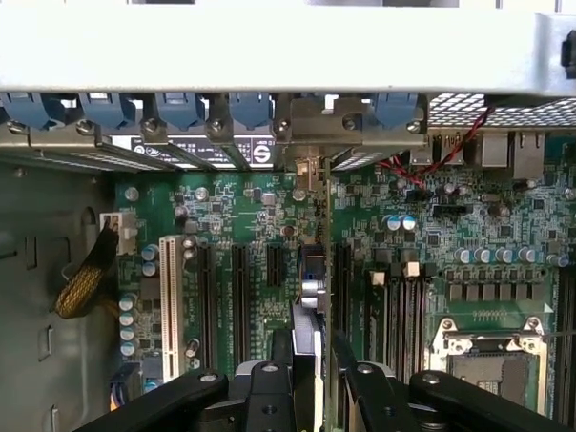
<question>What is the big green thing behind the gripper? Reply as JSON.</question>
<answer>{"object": "motherboard"}</answer>
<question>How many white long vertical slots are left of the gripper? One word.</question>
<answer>One</answer>
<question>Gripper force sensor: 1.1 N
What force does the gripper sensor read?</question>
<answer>The gripper force sensor reads 1.1 N.</answer>
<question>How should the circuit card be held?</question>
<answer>Gently, by its edges</answer>
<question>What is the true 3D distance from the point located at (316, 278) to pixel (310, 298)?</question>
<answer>roughly 8 mm</answer>
